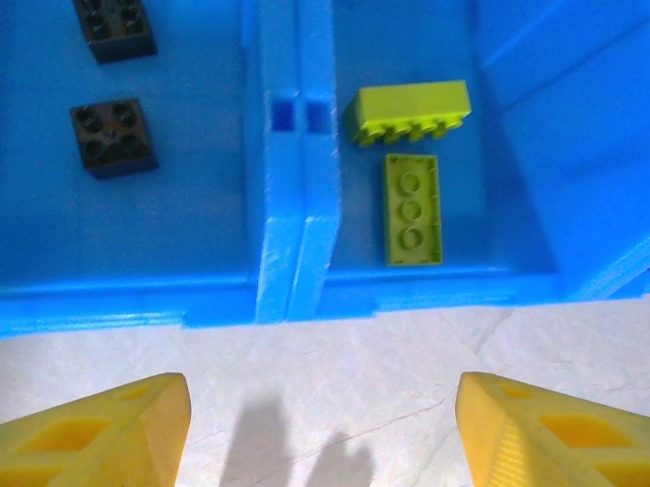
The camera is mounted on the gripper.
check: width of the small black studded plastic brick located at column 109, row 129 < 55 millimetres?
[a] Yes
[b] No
a
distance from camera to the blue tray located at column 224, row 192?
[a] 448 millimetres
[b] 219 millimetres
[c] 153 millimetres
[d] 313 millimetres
b
